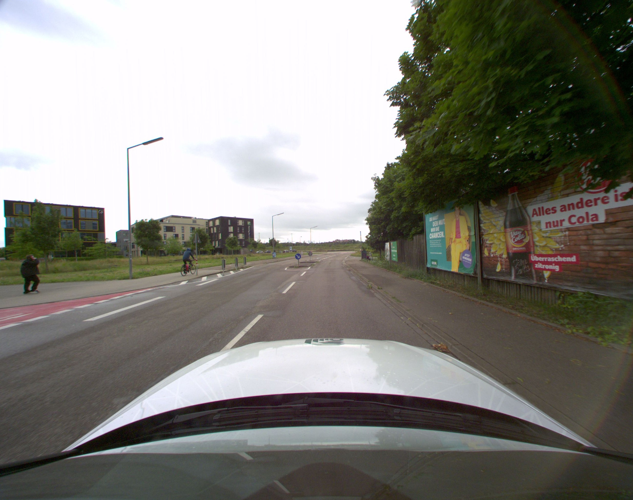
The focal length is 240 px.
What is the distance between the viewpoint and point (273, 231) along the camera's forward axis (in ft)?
152

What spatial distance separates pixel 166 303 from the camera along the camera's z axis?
25.0 feet

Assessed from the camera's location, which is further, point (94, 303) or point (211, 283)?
point (211, 283)

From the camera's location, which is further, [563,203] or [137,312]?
[137,312]

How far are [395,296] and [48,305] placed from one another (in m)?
11.9

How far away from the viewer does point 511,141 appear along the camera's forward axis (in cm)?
226

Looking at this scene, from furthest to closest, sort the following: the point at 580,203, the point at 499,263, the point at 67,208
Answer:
1. the point at 67,208
2. the point at 499,263
3. the point at 580,203

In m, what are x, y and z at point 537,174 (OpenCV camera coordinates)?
(3.86, -1.30, 4.23)

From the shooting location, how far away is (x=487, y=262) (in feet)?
21.9

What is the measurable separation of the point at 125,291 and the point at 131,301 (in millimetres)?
3663

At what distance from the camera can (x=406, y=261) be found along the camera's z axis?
48.3ft

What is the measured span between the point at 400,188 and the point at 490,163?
168 inches

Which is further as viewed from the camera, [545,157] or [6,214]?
[6,214]

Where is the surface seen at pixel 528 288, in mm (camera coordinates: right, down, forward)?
(4845, 921, 5525)

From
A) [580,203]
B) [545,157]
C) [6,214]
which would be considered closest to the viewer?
[545,157]

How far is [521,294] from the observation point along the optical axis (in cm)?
548

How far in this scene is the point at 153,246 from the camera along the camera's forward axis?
117 feet

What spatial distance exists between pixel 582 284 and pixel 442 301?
2574 millimetres

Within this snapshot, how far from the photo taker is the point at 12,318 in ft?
20.8

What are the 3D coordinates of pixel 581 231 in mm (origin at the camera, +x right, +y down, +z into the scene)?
(4672, -297, 4250)

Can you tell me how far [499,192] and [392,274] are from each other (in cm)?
735

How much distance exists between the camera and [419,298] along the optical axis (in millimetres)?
6657

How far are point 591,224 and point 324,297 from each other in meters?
6.18
